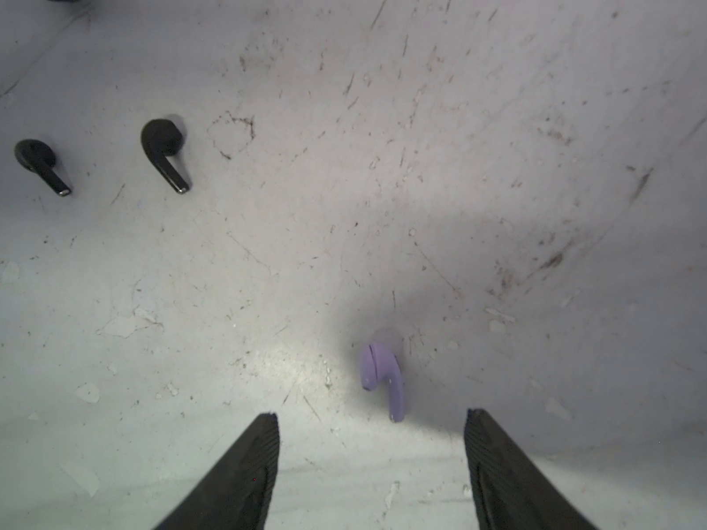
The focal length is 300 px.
Q: For someone facing the lens head-on, which arm, left or right, could reach the black earbud near (33, 153) without crossing their body?
(A) right (B) left
A: A
Q: If this photo were mirrored horizontally, would the black earbud near (33, 153) appear to the left or right of the lilac earbud near (381, 369)?
(A) right (B) left
A: A
Q: Scanning the photo from top to bottom, which of the lilac earbud near (381, 369) or the black earbud near (33, 153) would you reach last?
(A) the black earbud (B) the lilac earbud
A: B
Q: If your eyes travel down the frame, which of the lilac earbud near (381, 369) or the black earbud near (33, 153) is the final one they meet?
(A) the black earbud (B) the lilac earbud
A: B
